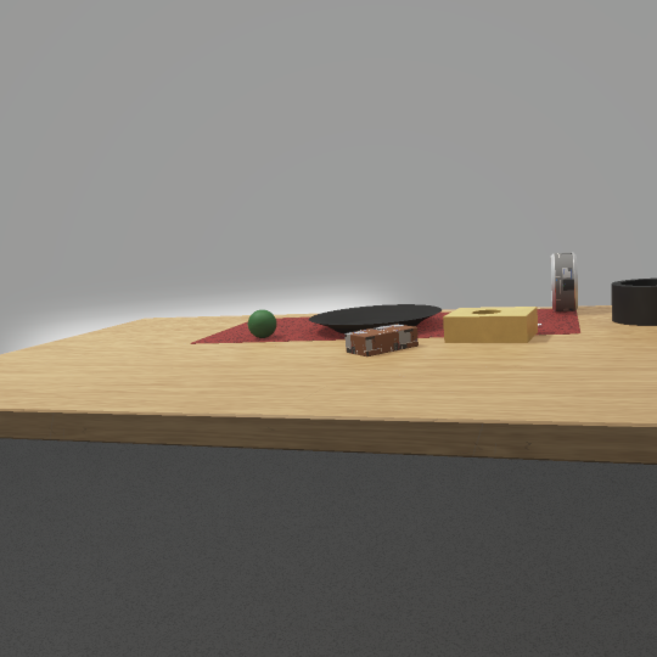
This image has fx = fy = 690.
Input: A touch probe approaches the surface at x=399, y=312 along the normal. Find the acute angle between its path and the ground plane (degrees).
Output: around 68 degrees
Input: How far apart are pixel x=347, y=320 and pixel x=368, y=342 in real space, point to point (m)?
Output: around 0.25 m
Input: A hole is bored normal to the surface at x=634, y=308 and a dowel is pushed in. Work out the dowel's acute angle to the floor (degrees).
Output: around 0 degrees
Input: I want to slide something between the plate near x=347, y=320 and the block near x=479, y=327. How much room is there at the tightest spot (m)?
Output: around 0.05 m
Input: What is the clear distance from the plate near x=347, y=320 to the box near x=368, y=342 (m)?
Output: around 0.04 m
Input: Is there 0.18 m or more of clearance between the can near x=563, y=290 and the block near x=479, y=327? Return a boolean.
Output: false
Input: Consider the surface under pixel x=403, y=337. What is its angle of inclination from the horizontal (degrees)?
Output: around 89 degrees
